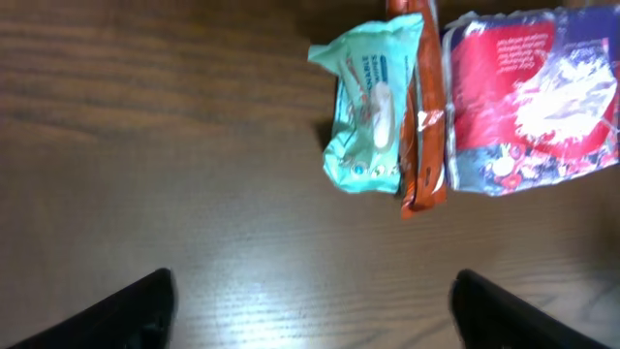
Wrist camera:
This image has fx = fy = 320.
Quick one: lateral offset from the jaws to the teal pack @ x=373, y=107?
From here, 3.9 cm right.
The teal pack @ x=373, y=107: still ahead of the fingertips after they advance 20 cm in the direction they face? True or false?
false
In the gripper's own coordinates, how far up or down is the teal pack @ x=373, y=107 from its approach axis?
It's 2.3 cm up in the gripper's frame.
